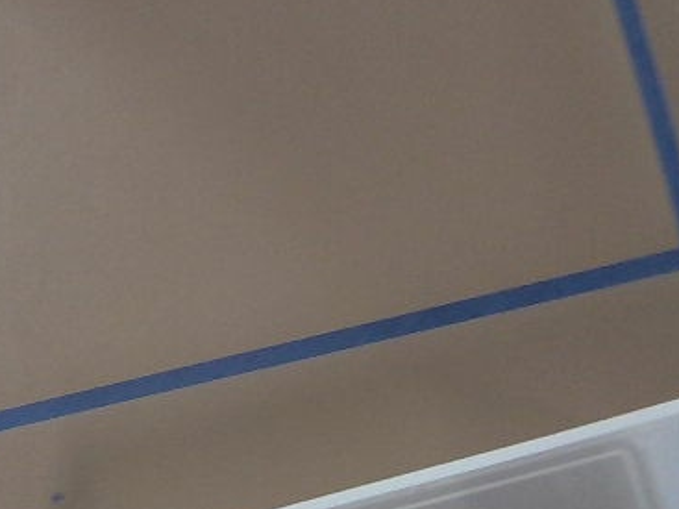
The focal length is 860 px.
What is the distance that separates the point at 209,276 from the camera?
0.419m

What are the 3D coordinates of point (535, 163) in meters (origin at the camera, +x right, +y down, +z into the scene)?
(0.091, -0.042, 0.420)

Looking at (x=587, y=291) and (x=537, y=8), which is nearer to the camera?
(x=587, y=291)

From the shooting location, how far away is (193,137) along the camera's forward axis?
43.6 cm

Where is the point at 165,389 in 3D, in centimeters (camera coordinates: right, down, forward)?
(-8.4, 6.5, 40.8)

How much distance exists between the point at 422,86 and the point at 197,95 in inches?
4.43

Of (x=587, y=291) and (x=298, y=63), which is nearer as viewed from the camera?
(x=587, y=291)

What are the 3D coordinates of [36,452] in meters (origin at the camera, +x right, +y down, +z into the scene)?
(-0.149, 0.097, 0.404)

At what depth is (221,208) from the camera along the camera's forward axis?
426 mm

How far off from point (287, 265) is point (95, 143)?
121mm

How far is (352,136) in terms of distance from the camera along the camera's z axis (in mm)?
430

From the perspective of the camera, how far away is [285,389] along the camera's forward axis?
40.4cm

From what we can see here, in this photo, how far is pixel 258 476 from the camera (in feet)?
1.297

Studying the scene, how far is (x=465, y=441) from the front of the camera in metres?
0.393

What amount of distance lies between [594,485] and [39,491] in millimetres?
257

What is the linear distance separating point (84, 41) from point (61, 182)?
3.03 inches

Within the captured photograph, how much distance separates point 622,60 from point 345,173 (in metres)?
0.139

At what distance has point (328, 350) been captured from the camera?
1.335 ft

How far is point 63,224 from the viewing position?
1.411 ft

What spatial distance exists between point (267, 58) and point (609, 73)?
0.536ft
